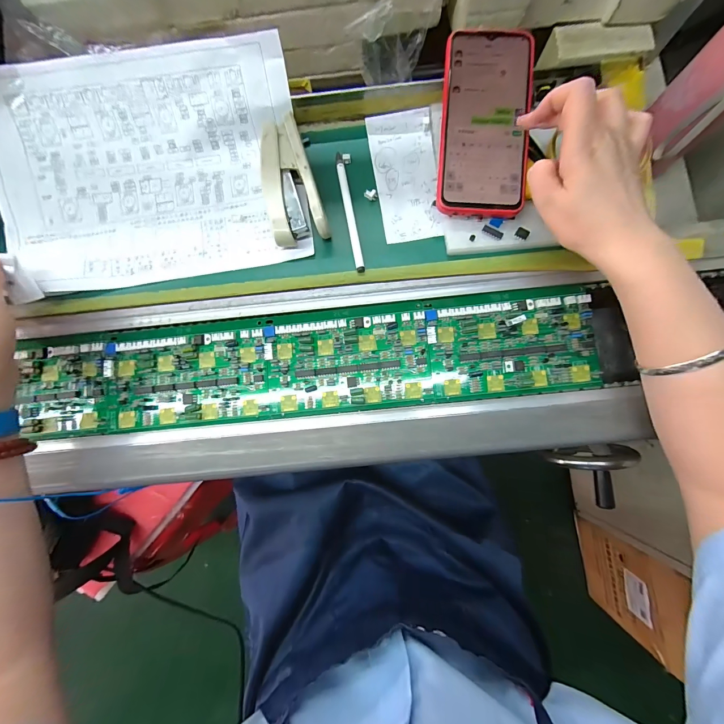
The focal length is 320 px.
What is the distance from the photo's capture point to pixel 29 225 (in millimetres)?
316

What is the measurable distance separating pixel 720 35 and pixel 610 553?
39.70 inches

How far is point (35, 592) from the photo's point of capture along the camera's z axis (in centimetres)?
24.1

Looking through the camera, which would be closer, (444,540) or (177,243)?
(177,243)

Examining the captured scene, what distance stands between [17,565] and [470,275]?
429 mm

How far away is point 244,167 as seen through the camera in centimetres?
32.6

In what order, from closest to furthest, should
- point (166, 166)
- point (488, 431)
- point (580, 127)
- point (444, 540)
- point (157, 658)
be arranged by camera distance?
point (580, 127) → point (488, 431) → point (166, 166) → point (444, 540) → point (157, 658)

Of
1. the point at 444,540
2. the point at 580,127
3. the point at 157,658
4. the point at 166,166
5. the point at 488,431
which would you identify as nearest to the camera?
the point at 580,127

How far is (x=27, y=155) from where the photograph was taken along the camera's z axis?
30.5 cm

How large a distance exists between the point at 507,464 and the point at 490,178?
995 mm

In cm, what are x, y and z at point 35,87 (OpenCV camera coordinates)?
(-29.5, -24.8, 29.2)

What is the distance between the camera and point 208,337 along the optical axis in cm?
31.3

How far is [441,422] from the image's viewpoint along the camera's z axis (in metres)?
0.293

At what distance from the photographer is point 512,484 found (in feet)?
3.478

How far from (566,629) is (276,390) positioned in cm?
119.3

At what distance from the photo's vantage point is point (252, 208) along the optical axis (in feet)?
1.057

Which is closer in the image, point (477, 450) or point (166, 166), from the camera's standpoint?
point (477, 450)

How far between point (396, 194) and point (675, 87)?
323 mm

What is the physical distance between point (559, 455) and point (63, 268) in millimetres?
545

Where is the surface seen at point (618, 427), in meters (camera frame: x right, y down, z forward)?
(0.224, 0.057, 0.281)

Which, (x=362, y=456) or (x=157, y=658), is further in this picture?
(x=157, y=658)

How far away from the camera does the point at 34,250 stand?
0.315 metres

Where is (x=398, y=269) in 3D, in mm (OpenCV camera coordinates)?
(34, -87, 304)
